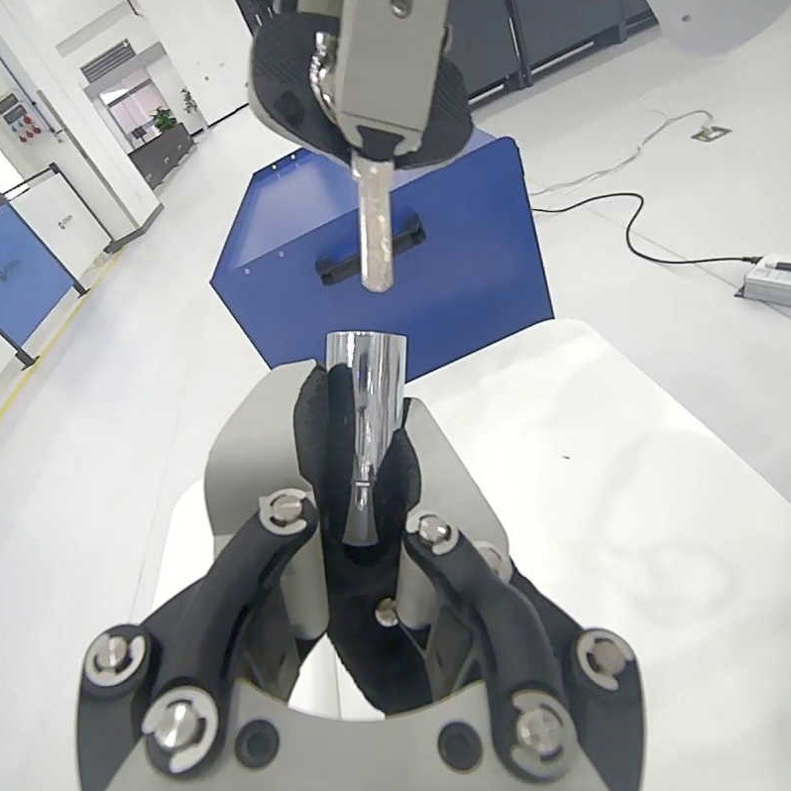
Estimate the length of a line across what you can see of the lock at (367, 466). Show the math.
Real size ≈ 4.8 cm
Opposite edges: (367, 332), (367, 545)
Apparent size = 545 - 332 = 213 px
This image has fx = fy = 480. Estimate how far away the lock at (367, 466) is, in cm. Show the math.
Depth = focal length · real size / apparent size = 480 · 4.8 / 213 = 10.8 cm
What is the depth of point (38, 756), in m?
1.18
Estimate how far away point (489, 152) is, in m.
0.54
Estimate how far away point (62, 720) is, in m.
1.23
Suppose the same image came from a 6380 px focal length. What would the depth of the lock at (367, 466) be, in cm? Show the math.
Depth = focal length · real size / apparent size = 6380 · 4.8 / 213 = 143.8 cm
